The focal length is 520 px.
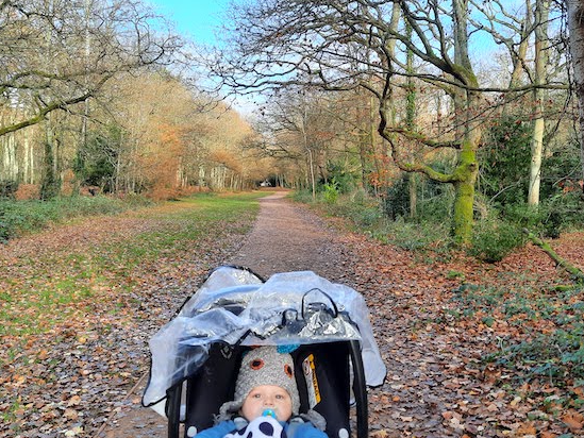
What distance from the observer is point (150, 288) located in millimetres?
10534

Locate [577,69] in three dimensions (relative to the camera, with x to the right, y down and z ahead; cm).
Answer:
(267, -140, 514)

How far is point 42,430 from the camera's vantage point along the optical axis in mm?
4801

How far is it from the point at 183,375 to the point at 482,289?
25.3 ft

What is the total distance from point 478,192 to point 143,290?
9.34 meters

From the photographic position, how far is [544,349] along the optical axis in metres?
6.11

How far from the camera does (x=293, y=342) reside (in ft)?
9.64

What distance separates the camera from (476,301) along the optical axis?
28.9 ft

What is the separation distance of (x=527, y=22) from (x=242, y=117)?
56.6 meters

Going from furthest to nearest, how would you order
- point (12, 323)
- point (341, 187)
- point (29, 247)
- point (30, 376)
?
point (341, 187) > point (29, 247) > point (12, 323) > point (30, 376)

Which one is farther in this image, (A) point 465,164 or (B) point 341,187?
(B) point 341,187

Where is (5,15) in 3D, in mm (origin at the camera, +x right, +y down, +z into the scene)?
(-7532, -5363, 13289)

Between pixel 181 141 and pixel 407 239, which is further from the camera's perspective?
pixel 181 141

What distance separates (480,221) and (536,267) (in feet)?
6.57

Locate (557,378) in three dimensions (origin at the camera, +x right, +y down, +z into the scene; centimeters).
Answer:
(268, 163, 545)

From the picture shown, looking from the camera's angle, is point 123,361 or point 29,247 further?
point 29,247

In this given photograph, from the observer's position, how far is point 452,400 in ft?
17.8

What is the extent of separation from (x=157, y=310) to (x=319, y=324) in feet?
21.6

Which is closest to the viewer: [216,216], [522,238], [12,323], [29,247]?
[12,323]

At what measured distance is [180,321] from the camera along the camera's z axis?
117 inches

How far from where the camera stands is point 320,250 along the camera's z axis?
15.8 meters

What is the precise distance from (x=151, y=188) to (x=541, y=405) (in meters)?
33.9

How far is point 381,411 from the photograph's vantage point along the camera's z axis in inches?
205
